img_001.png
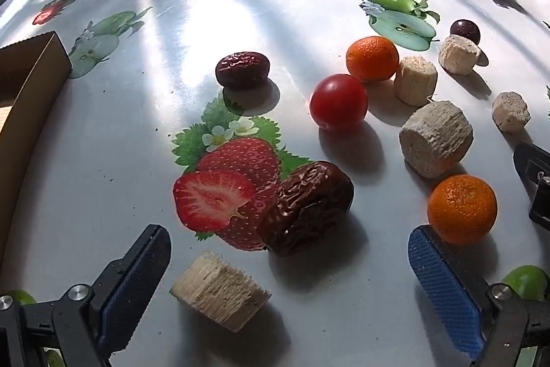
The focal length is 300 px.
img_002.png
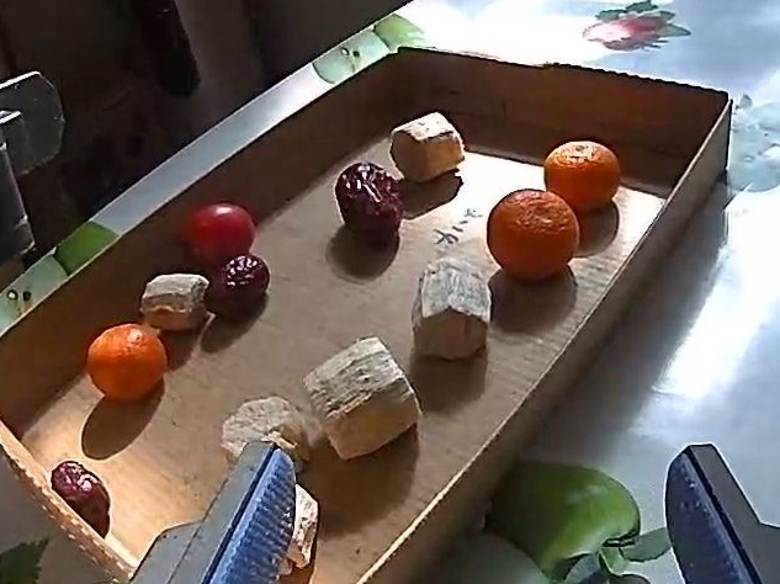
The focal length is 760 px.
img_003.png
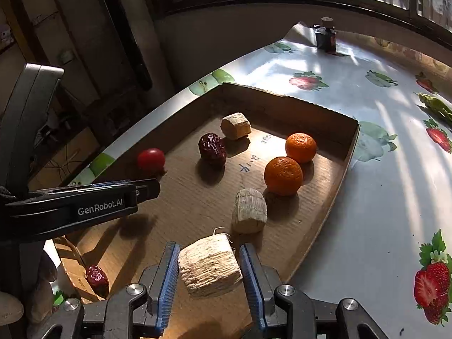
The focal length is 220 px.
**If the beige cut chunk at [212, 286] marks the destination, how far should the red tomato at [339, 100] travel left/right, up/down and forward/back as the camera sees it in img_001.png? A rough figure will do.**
0.05 meters to the left, 0.07 meters down, 0.05 meters back.

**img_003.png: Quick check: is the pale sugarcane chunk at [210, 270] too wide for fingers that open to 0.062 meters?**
No.

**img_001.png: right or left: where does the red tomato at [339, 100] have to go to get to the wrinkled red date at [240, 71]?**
Left.

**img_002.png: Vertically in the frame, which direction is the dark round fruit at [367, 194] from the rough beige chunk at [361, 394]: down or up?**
Up.

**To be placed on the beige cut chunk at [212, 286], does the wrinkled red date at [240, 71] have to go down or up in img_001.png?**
Down.

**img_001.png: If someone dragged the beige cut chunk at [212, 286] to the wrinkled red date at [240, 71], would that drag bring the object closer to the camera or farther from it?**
Farther.

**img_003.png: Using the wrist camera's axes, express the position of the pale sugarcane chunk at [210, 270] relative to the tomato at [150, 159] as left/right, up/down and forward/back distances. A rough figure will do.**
0.06 meters to the right, 0.08 meters down, 0.13 meters back.

